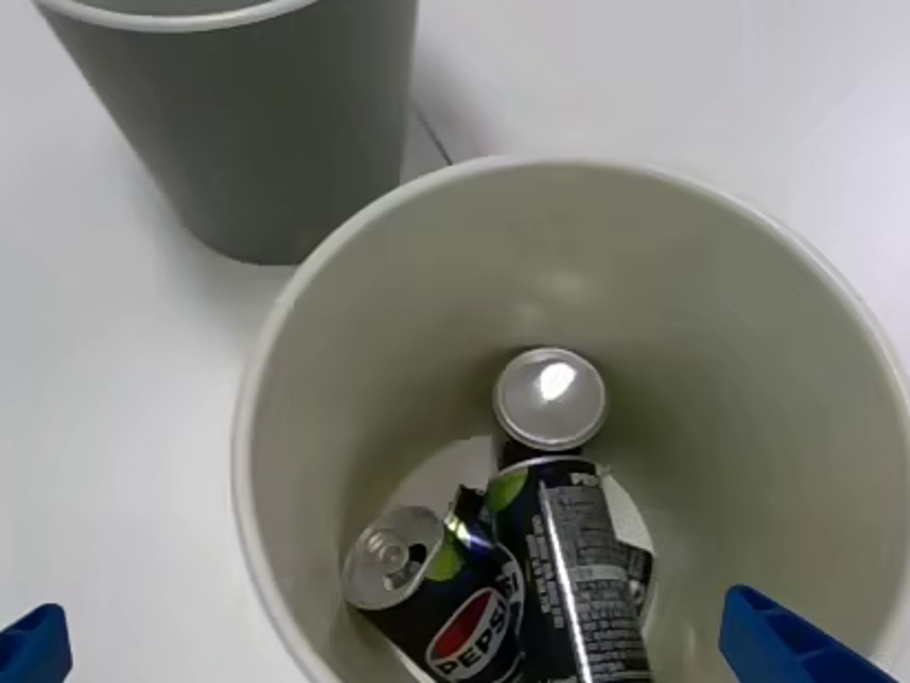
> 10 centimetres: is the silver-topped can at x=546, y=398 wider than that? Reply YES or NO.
NO
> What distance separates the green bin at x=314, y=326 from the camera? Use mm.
around 309 millimetres
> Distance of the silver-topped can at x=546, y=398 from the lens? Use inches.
around 15.4 inches
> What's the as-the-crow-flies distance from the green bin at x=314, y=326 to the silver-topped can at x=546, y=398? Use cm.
around 12.9 centimetres
